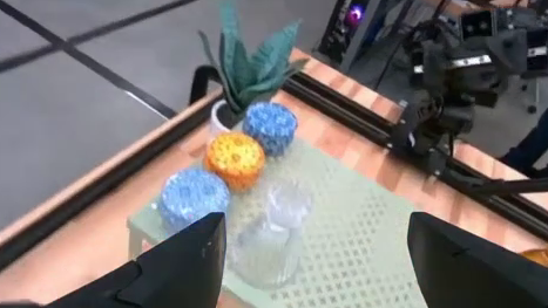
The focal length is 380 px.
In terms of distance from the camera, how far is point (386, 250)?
0.430 m

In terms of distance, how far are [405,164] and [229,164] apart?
0.506 metres

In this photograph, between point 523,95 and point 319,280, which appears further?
point 523,95

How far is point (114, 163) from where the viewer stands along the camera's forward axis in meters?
0.574

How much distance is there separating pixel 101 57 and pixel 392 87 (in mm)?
1742

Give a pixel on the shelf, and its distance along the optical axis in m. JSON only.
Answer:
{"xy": [378, 274], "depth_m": 0.403}

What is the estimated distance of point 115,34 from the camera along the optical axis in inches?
89.20

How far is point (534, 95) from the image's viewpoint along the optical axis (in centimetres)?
294.5

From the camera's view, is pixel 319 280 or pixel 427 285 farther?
pixel 319 280

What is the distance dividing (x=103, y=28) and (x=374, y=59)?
1757mm

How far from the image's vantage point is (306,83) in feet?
2.885

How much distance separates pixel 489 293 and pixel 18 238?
0.521 meters

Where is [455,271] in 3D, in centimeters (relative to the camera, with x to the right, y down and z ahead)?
(4.0, 2.6, 8.0)

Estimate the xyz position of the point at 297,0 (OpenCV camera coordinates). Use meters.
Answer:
(0.200, -1.296, 3.236)

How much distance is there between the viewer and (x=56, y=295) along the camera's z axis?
437 mm

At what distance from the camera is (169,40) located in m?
2.371

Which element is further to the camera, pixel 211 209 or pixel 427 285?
pixel 211 209

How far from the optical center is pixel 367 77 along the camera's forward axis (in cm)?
244.6

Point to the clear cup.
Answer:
(268,233)
